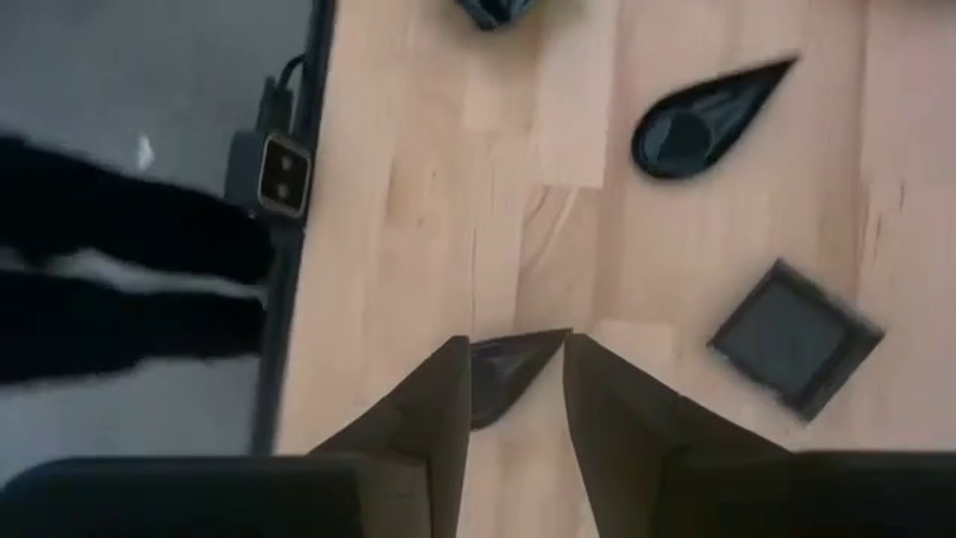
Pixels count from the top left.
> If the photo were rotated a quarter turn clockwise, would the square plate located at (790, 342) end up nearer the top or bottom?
bottom
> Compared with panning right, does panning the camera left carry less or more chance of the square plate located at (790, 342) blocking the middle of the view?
less
